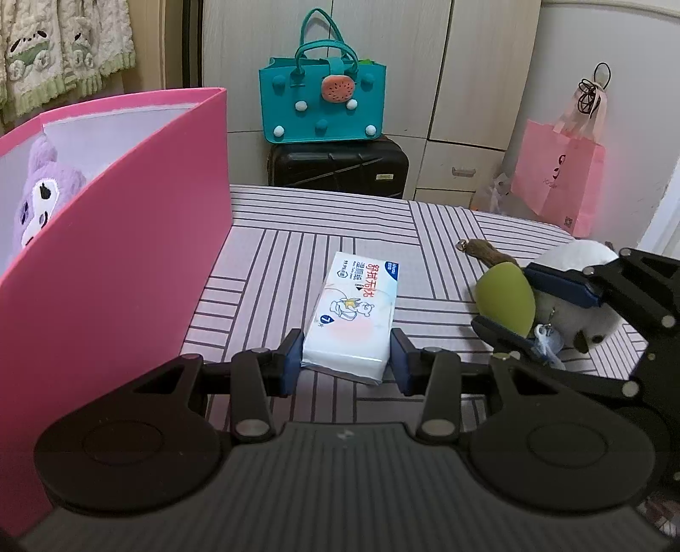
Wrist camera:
One statement says the white plush toy is right of the image centre; another says it is left. Which should be rejected, the first or the second?
The second.

If the arm reached for the image centre instead of the pink paper bag at column 557, row 178, which way would it be off from the pink paper bag at column 557, row 178, right or left?
Left.

If arms enter from the left and right edges of the photo and the nearer arm always does the grasp, should the right arm take the tall pink box at column 128, row 263?
No.

